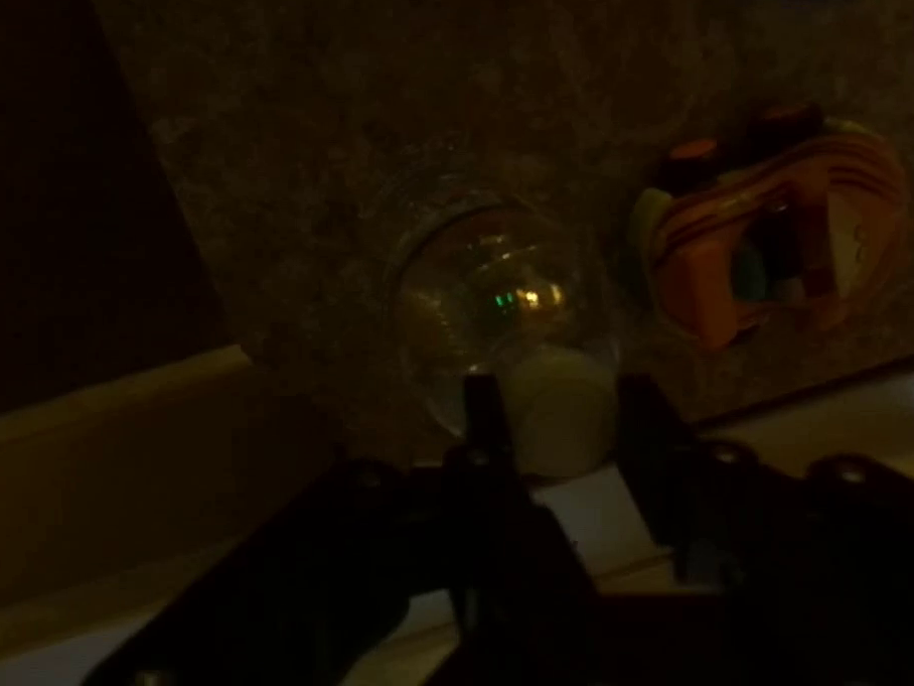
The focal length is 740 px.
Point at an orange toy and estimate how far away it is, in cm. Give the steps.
Position in the image: (780, 231)
Edge pixels: (647, 279), (905, 177)
Size in pixels = √((905 - 647)² + (279 - 177)²) = 277 px
Physical size ≈ 11.1 cm
Depth = focal length · physical size / size in pixels = 740 · 11.1 / 277 = 29.7 cm
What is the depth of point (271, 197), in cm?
31.9
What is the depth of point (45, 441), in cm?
83.9
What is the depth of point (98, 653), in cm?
48.5
